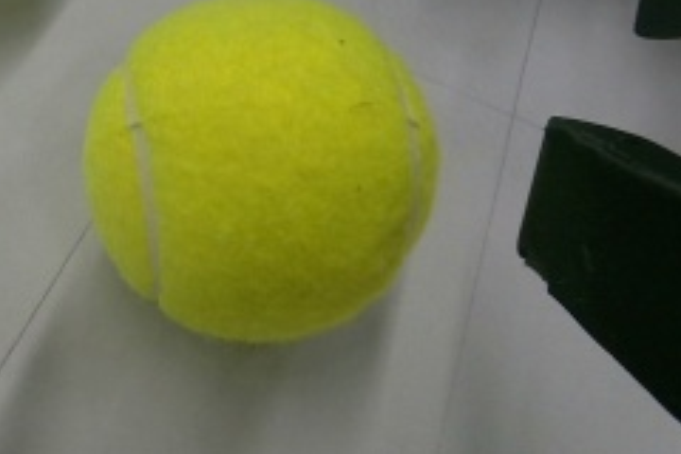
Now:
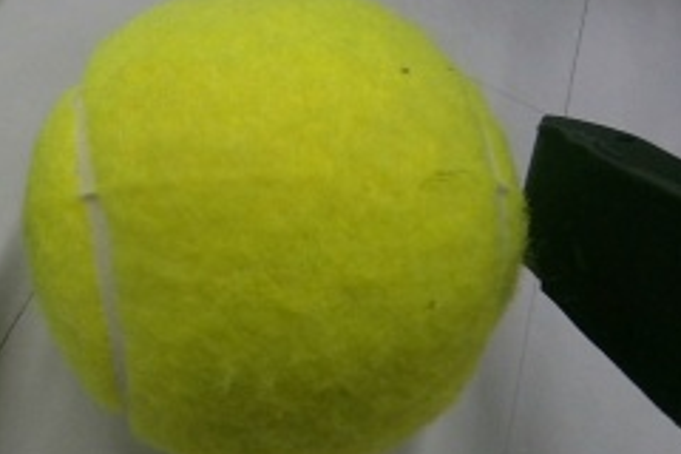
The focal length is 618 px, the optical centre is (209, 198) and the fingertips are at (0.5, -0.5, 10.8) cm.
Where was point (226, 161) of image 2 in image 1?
[223, 95]
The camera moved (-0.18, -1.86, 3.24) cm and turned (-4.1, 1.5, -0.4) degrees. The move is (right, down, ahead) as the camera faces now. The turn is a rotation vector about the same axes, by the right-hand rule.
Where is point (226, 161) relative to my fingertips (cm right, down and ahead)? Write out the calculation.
Match in image 1: (223, 95)
Lens distortion: small
Corrected for the turn = (223, 95) rotated by (4.1, -1.5, 0.4) degrees = (208, 49)
Disparity in y = 49 − 161 = -112 px
Pixels from centre = 49 − 198 = -149 px
Depth = (focal length × move down − pixels from centre × move ahead) ÷ disparity = (618 × (-1.86) − (-149) × 3.24) ÷ (-112) = (-1149.48 − (-482.76)) ÷ (-112) = -666.72 ÷ (-112) = 6.0 cm
Right of the camera = (x − centre x) × depth ÷ focal length = (226 − 209) × 6.0 ÷ 618 = 0.2 cm
Down from the camera = (y − centre y) × depth ÷ focal length = (161 − 198) × 6.0 ÷ 618 = -0.4 cm
From the fingertips = (right, down, depth) − fingertips = (0.2, -0.4, 6.0) − (0.5, -0.5, 10.8) = (-0.3, 0.1, -4.8) cm
Between the fingers? maybe
